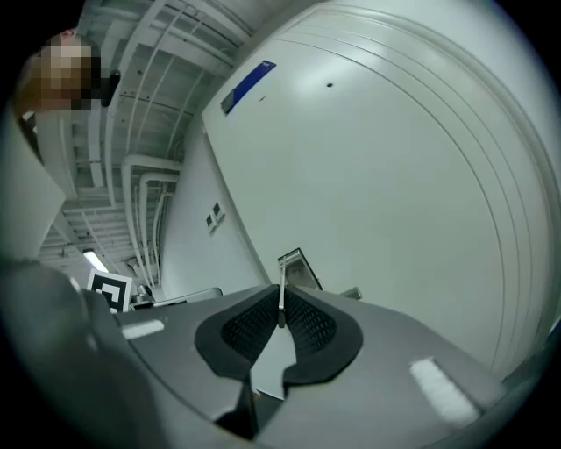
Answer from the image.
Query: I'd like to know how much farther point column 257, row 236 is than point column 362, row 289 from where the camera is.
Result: Looks like 123 millimeters.
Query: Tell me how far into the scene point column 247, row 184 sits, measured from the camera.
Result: It's 376 millimeters away.
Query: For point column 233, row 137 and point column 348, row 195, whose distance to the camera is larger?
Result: I'd go with point column 233, row 137.
